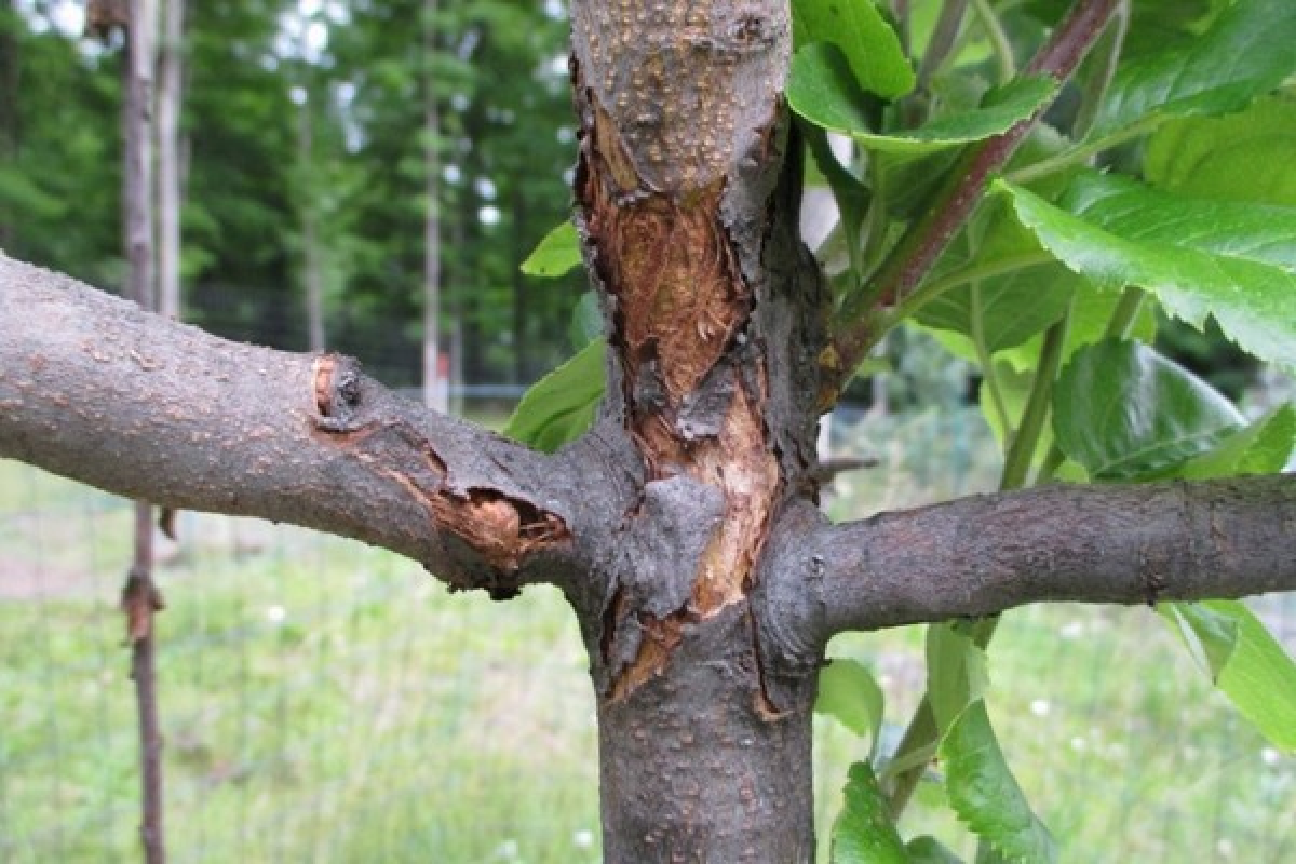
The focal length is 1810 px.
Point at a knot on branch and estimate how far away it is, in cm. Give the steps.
Location: (338, 392)
Opposite edges: (335, 430), (338, 355)
Apparent size = sqrt((338 - 335)^2 + (430 - 355)^2) = 75 px
Real size: about 2.0 cm
Distance = focal length * real size / apparent size = 1810 * 2.0 / 75 = 48.3 cm
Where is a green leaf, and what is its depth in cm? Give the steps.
Location: (847, 104)
Opposite edges: (787, 91), (1042, 106)
Apparent size = sqrt((1042 - 787)^2 + (106 - 91)^2) = 255 px
Real size: about 6.9 cm
Distance = focal length * real size / apparent size = 1810 * 6.9 / 255 = 49.0 cm
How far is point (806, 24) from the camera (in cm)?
51.9
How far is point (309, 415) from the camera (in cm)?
46.3
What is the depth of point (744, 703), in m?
0.50
